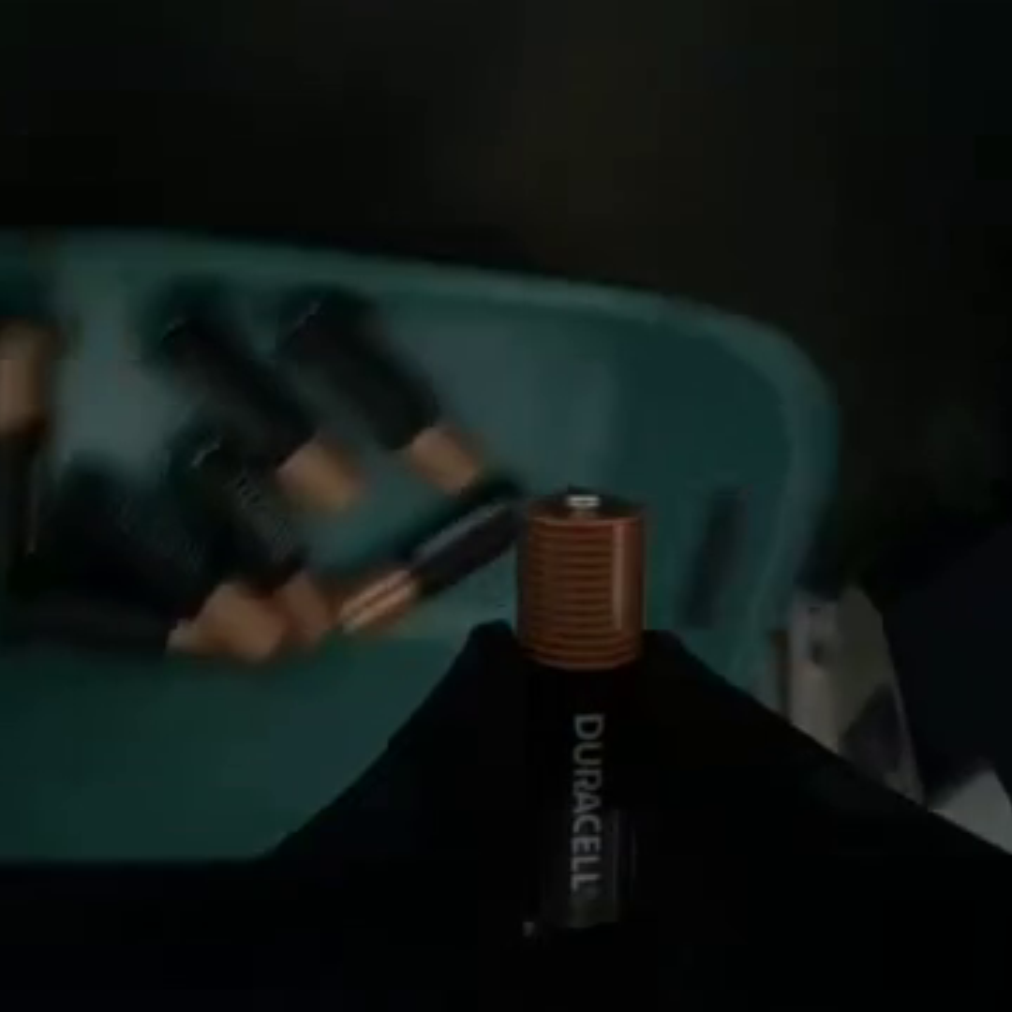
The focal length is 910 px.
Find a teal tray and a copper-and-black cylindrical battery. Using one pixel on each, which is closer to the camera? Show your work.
Teal tray: at (1, 757), depth ~ 16.5 cm
Copper-and-black cylindrical battery: at (580, 558), depth ~ 9.5 cm
Depths: 9.5 < 16.5
Answer: copper-and-black cylindrical battery
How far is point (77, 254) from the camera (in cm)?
14.4
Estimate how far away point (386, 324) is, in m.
0.181
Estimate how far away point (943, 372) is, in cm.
25.8
